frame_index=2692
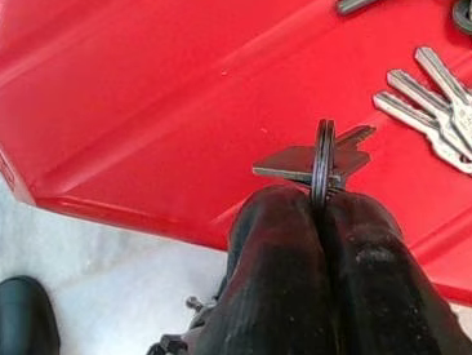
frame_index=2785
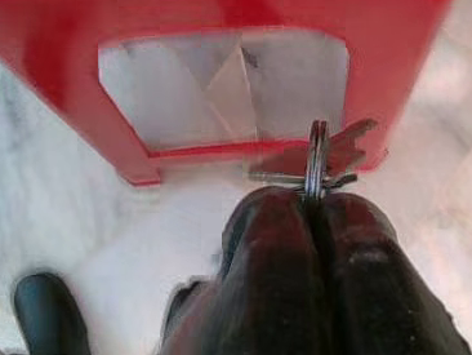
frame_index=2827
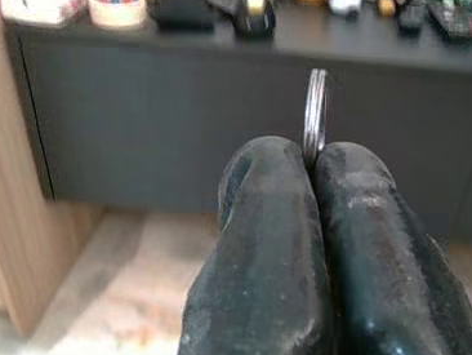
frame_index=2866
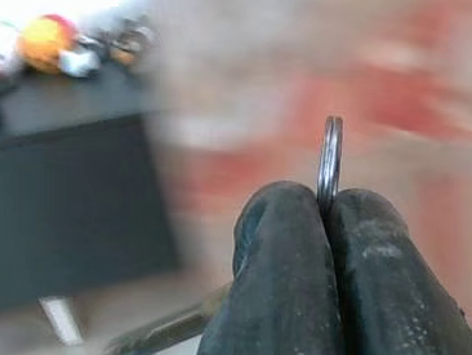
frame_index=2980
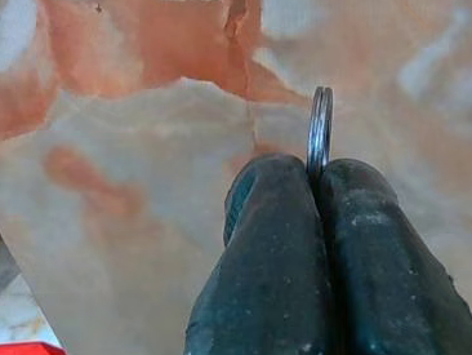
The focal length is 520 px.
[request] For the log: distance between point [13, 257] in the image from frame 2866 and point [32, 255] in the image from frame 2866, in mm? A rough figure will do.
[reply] It's about 31 millimeters.
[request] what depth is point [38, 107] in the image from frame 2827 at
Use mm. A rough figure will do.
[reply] Estimated at 918 millimeters.
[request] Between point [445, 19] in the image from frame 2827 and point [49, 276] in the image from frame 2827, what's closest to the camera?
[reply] Closer: point [445, 19] in the image from frame 2827
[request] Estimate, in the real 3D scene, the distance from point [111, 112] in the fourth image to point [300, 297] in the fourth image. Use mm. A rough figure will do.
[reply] My estimate is 807 millimeters.
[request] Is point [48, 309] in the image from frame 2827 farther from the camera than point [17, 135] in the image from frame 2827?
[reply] yes
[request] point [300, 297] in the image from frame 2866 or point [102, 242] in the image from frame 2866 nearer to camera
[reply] It looks like point [300, 297] in the image from frame 2866 is nearer.
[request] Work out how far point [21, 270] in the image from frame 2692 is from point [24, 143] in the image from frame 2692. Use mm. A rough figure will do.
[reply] Best guess: 492 millimeters.
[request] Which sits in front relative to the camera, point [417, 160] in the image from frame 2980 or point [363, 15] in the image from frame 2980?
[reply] Point [363, 15] in the image from frame 2980 is closer.
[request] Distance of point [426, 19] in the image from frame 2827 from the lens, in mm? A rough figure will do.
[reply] That's 954 millimeters.
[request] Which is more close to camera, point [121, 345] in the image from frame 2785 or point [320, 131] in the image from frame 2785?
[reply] I'd say point [320, 131] in the image from frame 2785.
